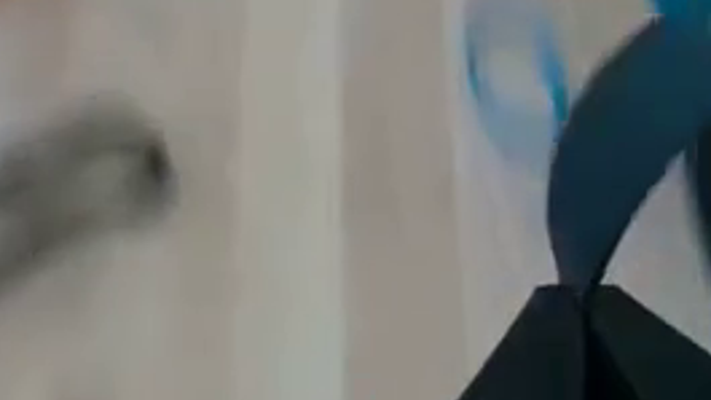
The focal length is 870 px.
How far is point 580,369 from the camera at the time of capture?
79 millimetres

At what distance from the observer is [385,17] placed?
0.395 m

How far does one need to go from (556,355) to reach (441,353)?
0.240m

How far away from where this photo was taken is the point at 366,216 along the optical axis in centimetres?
35.3

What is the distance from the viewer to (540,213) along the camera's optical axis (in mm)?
329

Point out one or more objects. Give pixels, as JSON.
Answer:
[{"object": "dangling black rubber band", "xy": [658, 167]}]

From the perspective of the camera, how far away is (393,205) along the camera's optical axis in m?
0.352

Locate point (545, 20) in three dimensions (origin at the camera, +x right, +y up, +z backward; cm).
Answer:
(8.3, 7.8, -36.7)

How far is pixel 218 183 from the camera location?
38.4cm

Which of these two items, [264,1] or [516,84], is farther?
[264,1]

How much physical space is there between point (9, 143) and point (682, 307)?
31.4 centimetres

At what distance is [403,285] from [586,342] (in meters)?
0.249

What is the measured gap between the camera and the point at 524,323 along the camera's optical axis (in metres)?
0.092

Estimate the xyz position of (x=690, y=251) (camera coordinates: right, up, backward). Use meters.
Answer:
(0.122, -0.019, -0.303)

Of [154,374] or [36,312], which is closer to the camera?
[154,374]

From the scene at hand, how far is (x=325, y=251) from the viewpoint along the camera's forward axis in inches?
13.88

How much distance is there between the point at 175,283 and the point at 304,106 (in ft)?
0.301

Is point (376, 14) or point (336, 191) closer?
point (336, 191)
